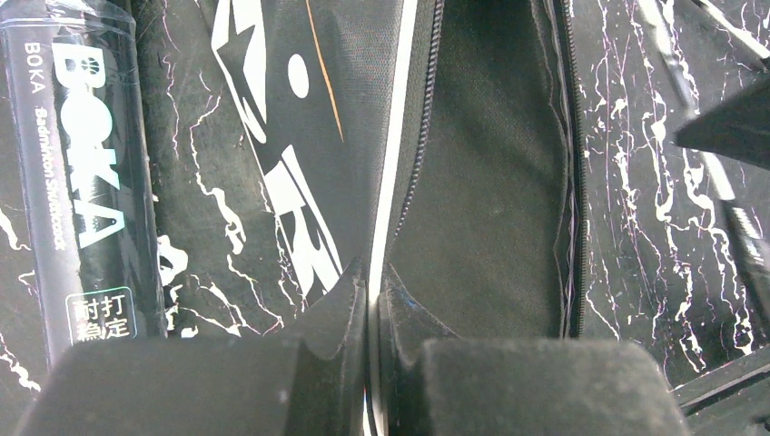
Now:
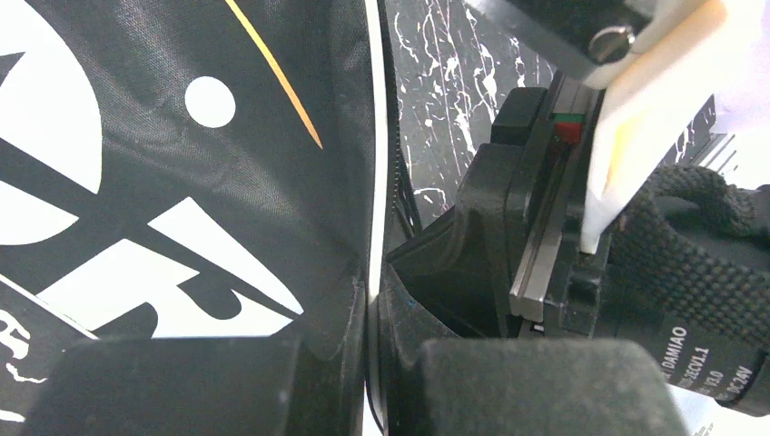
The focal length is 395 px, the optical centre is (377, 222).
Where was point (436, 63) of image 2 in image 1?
[604, 101]
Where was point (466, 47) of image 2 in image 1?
[638, 91]
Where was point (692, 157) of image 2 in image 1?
out of view
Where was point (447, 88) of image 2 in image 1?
[611, 126]
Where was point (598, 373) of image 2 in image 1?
on the gripper
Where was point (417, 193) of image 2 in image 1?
hidden
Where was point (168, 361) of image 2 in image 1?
on the gripper
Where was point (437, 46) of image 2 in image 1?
[607, 86]
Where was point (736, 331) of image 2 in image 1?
out of view
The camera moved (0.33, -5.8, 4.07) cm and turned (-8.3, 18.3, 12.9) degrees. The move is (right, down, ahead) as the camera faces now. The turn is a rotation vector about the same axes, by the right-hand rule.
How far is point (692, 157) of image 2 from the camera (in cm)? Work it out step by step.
Match in image 1: out of view, so can't triangulate
Estimated depth ≈ 59.3 cm
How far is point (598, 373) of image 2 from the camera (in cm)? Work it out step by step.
Match in image 1: it moves with the camera, so can't triangulate
Estimated depth ≈ 3.2 cm
